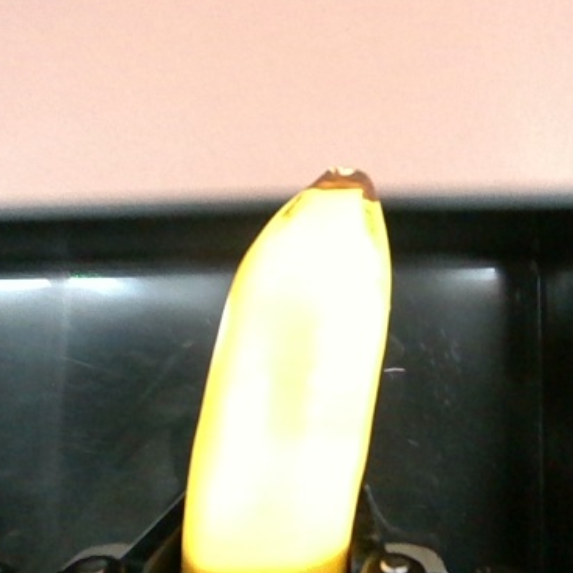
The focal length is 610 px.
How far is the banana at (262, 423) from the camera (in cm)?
12.4
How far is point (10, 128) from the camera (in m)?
0.255
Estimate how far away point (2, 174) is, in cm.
25.5
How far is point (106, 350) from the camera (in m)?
0.254
